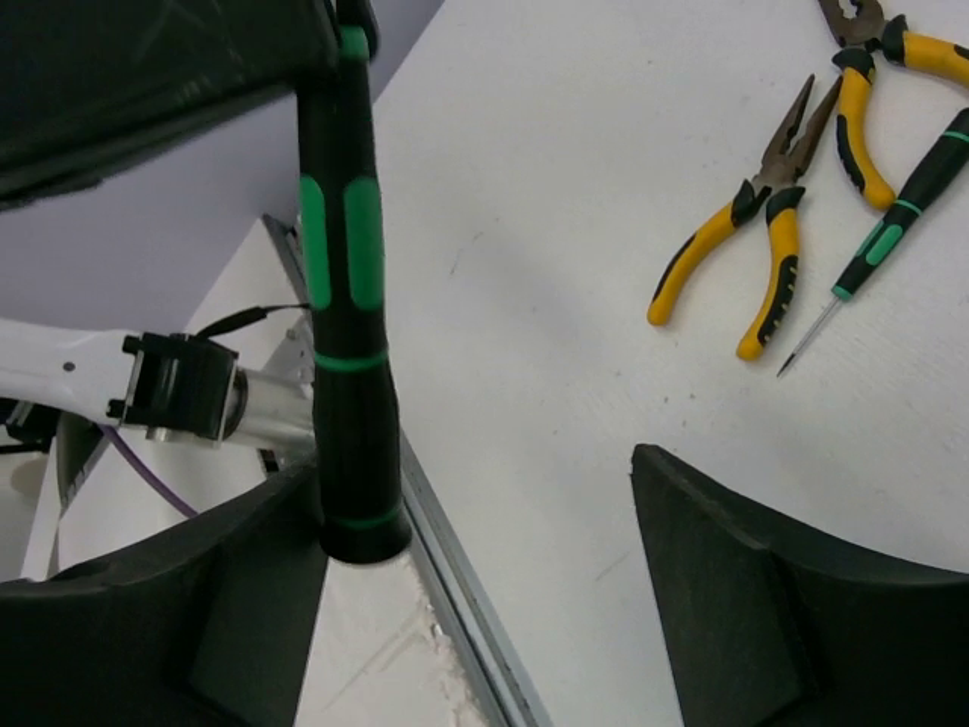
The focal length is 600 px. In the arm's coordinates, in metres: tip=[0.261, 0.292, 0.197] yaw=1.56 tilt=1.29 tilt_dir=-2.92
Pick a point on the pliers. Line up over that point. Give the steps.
Pliers: pixel (775, 188)
Where the gripper would land: (743, 524)
Offset right in the picture ≈ 0.050 m
Offset up in the picture ≈ 0.171 m
Picture right, in the arm's axes = (cos(yaw), sin(yaw)) = (cos(1.56), sin(1.56)) = (0.011, 1.000)
Picture up, in the arm's axes = (-sin(yaw), cos(yaw)) = (-1.000, 0.011)
Move = offset right × picture right + offset up × picture up = 0.050 × (0.011, 1.000) + 0.171 × (-1.000, 0.011) = (-0.170, 0.052) m
Target = tip + move = (0.261, 0.292) + (-0.170, 0.052) = (0.091, 0.344) m
Length of the move = √((-0.170)² + 0.052²) = 0.178 m
Lined up before moving (within 0.02 m)? 0.178 ≥ 0.02, so no
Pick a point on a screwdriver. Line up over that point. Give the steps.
Screwdriver: pixel (856, 273)
Where the gripper would land: (743, 524)
Offset right in the picture ≈ 0.076 m
Offset up in the picture ≈ 0.111 m
Picture right, in the arm's axes = (cos(yaw), sin(yaw)) = (cos(1.56), sin(1.56)) = (0.011, 1.000)
Picture up, in the arm's axes = (-sin(yaw), cos(yaw)) = (-1.000, 0.011)
Move = offset right × picture right + offset up × picture up = 0.076 × (0.011, 1.000) + 0.111 × (-1.000, 0.011) = (-0.110, 0.077) m
Target = tip + move = (0.261, 0.292) + (-0.110, 0.077) = (0.151, 0.369) m
Length of the move = √((-0.110)² + 0.077²) = 0.134 m
Lined up before moving (within 0.02 m)? 0.134 ≥ 0.02, so no
